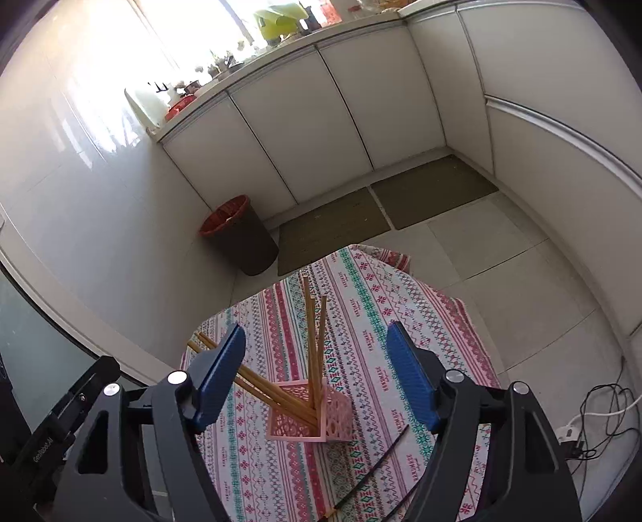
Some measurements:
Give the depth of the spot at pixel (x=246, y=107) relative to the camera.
around 83.4 centimeters
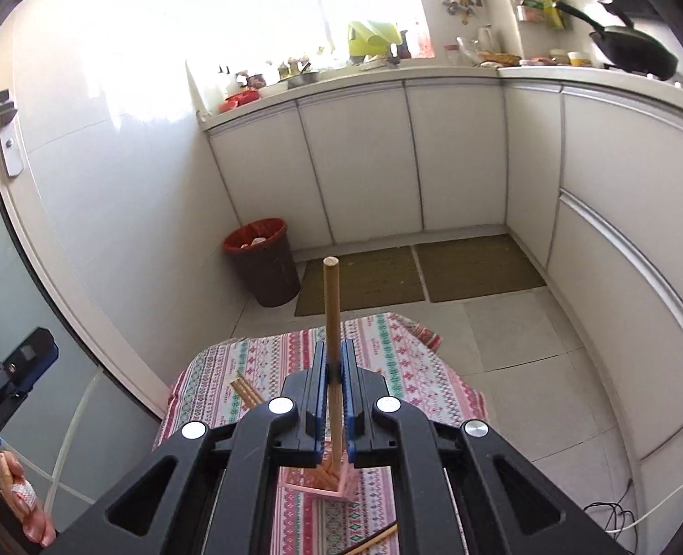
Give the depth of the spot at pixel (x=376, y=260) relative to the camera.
around 123.2 centimeters
